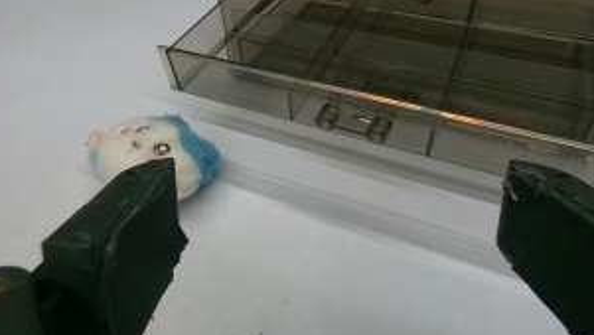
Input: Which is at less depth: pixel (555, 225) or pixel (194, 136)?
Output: I'd say pixel (555, 225).
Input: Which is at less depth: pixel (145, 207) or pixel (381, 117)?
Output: I'd say pixel (145, 207).
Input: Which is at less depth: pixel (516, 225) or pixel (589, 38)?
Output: I'd say pixel (516, 225).
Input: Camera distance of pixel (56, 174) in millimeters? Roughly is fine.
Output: Around 254 millimetres.
